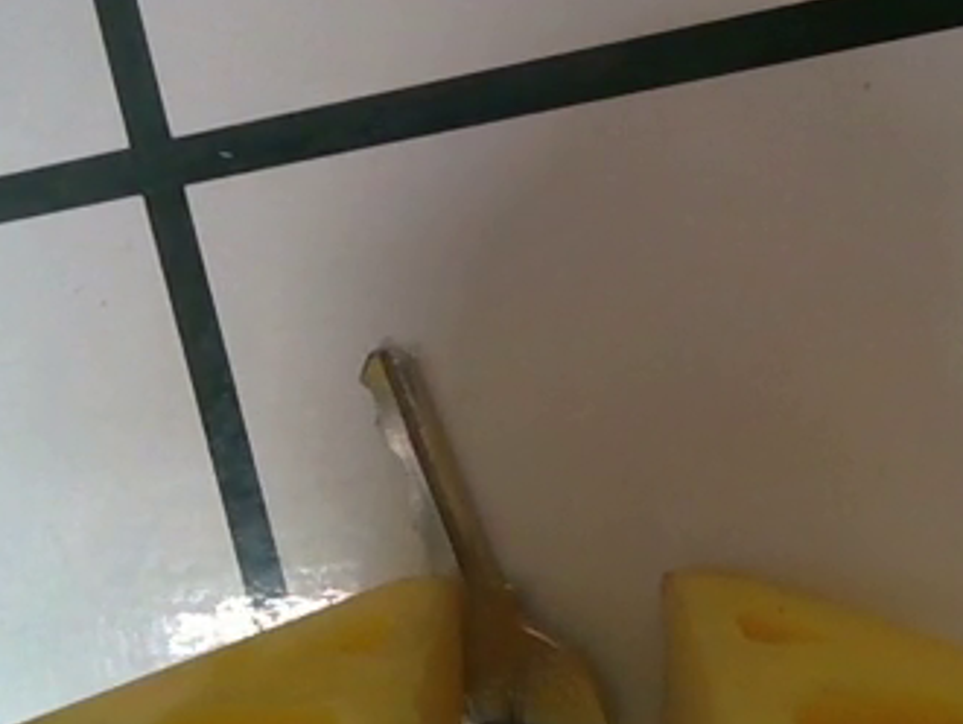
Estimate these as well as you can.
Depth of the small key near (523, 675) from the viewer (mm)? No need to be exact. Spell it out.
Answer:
Ninety-three millimetres.
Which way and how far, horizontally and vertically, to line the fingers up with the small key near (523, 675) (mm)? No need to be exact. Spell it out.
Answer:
Left three millimetres, then down three millimetres.
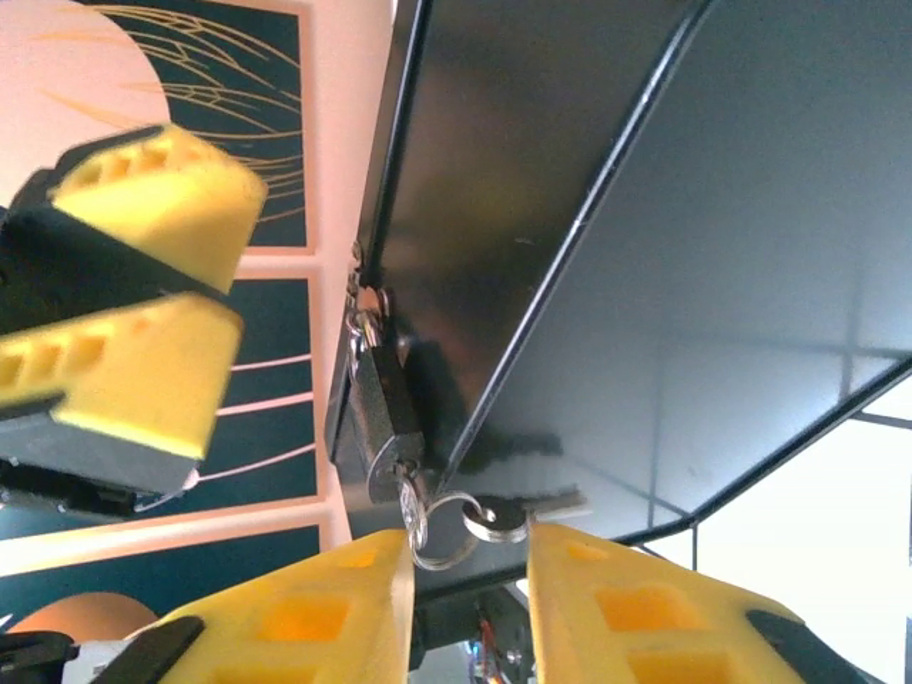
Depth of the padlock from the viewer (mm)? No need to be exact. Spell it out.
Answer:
One hundred twenty-eight millimetres.
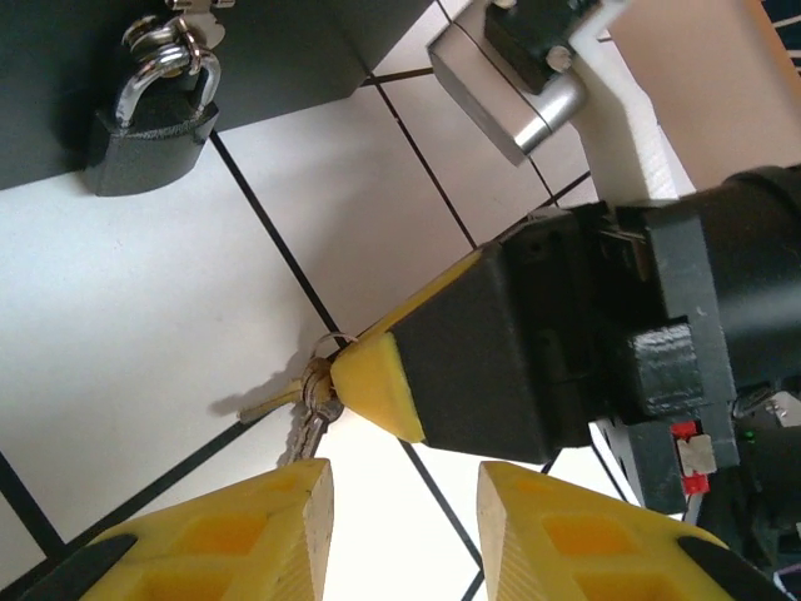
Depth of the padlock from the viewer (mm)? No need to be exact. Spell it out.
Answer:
One hundred twenty-five millimetres.
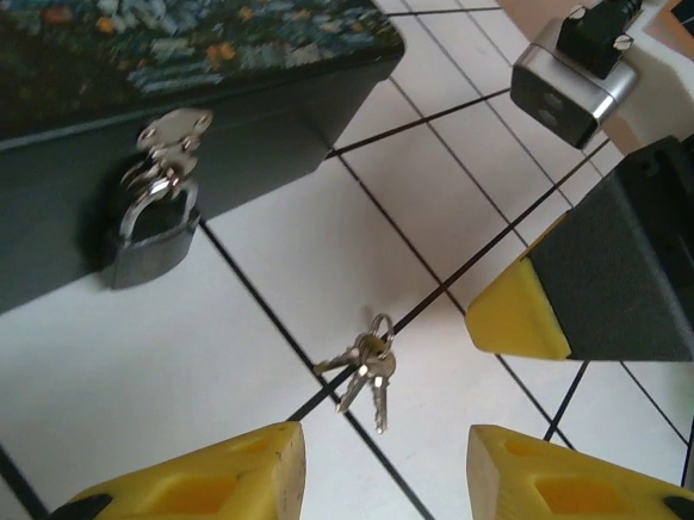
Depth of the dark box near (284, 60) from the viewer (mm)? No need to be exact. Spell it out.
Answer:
One hundred fifty-three millimetres.
